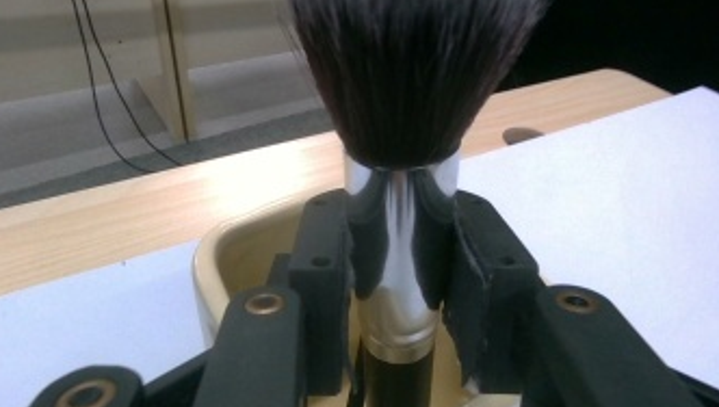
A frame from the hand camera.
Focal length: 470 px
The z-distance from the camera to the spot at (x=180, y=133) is 56 inches.
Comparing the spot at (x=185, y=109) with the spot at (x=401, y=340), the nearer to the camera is the spot at (x=401, y=340).
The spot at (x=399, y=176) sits 3 inches from the camera.
